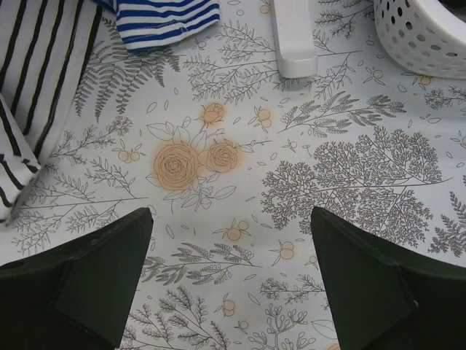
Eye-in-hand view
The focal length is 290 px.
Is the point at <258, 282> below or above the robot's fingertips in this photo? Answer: Below
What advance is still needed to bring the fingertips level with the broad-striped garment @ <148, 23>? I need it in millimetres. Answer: 176 mm
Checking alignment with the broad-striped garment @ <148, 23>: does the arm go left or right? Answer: Left
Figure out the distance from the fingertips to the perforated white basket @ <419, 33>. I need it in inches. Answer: 6.8 in
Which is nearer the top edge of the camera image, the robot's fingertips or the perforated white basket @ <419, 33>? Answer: The perforated white basket @ <419, 33>
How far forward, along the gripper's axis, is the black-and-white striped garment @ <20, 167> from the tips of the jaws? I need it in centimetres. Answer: 7.9 cm
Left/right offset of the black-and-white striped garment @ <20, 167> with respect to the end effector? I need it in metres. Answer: 0.180 m left
